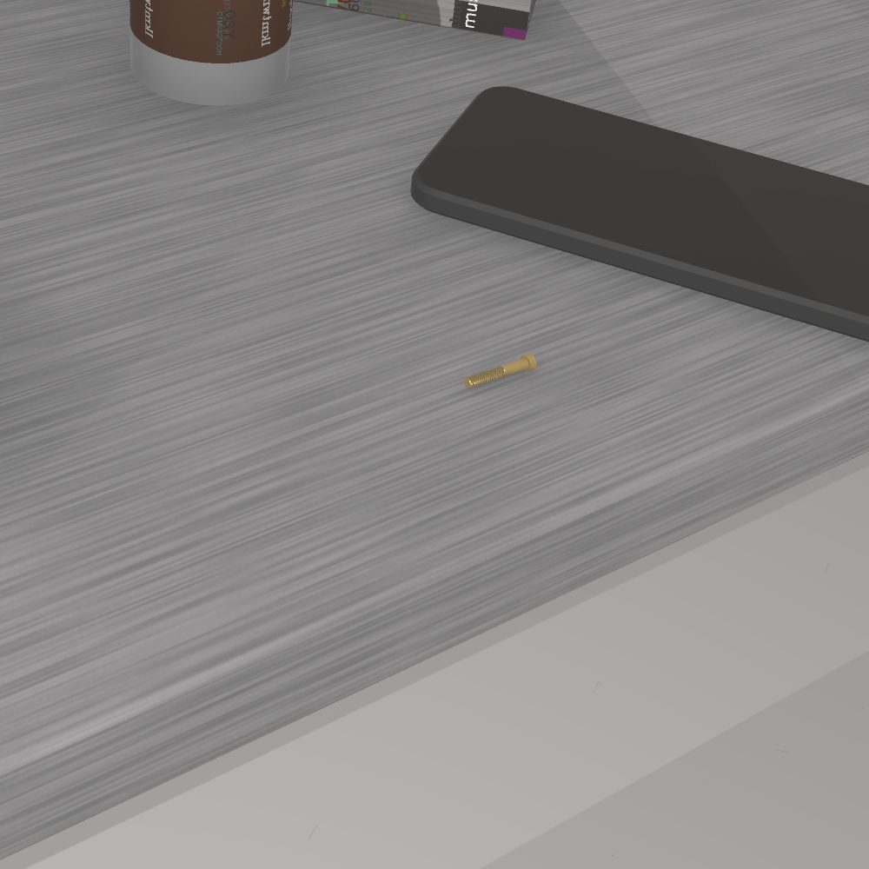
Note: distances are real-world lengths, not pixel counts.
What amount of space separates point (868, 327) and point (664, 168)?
0.296ft

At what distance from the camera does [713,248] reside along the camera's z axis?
1.644 ft

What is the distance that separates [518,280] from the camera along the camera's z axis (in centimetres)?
49.3

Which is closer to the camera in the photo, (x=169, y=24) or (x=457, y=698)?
(x=169, y=24)

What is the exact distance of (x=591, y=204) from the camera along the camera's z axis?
0.513m

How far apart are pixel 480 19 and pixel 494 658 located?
1.068 meters

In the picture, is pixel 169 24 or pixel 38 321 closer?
pixel 38 321

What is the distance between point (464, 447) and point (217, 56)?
18.2 cm

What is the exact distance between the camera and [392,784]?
1.485m

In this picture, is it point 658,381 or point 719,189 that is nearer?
point 658,381

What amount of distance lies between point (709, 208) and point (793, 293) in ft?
0.153

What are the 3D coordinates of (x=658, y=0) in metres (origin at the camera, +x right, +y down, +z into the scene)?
(0.085, -0.165, 0.652)

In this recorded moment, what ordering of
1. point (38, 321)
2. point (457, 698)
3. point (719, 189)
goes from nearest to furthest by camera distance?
1. point (38, 321)
2. point (719, 189)
3. point (457, 698)

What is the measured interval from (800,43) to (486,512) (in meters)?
0.303

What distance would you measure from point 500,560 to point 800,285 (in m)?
0.143

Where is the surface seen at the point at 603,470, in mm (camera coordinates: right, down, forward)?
(42, 9, 430)

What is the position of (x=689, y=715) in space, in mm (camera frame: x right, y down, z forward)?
(236, 260, 1584)

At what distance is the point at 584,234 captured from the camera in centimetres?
50.1

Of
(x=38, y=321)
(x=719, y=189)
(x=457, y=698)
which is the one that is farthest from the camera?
(x=457, y=698)

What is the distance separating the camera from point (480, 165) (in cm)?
52.5

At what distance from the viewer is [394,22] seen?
61.4 cm

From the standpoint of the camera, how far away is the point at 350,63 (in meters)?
0.585

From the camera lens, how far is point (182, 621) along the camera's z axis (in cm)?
37.4
